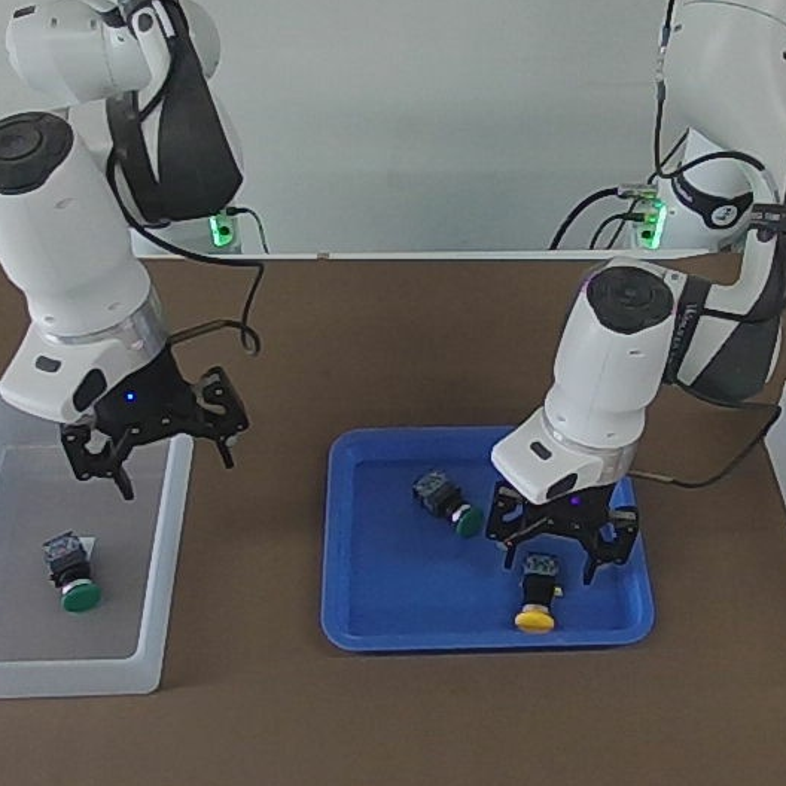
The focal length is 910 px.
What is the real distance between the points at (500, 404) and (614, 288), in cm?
40.7
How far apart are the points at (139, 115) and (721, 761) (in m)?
0.75
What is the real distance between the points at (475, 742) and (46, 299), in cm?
54.2
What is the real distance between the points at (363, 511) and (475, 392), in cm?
21.4
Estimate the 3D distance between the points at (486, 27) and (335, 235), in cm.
58.3
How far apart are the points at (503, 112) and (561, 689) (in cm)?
127.1
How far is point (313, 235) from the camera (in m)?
2.04
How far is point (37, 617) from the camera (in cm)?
92.5
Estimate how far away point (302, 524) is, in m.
1.00
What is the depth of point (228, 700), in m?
0.88
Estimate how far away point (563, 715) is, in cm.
88.0
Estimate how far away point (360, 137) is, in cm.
184.0
